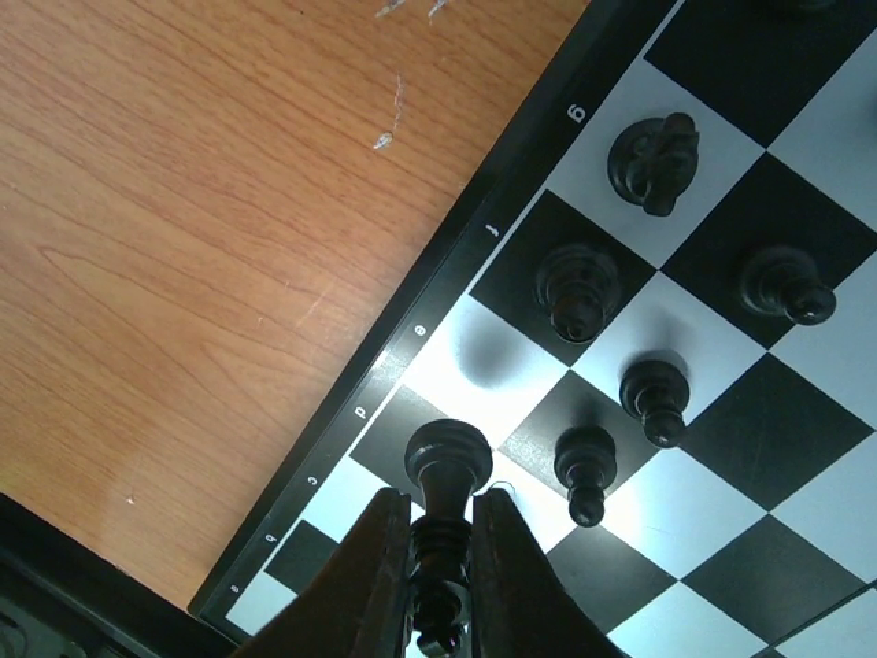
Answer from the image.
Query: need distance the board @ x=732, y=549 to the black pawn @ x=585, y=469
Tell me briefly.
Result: My estimate is 49 mm.
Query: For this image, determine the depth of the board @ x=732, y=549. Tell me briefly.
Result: About 140 mm.
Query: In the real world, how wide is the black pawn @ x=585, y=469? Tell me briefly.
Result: Somewhere near 14 mm.
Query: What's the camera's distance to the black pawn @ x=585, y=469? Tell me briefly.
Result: 131 mm.
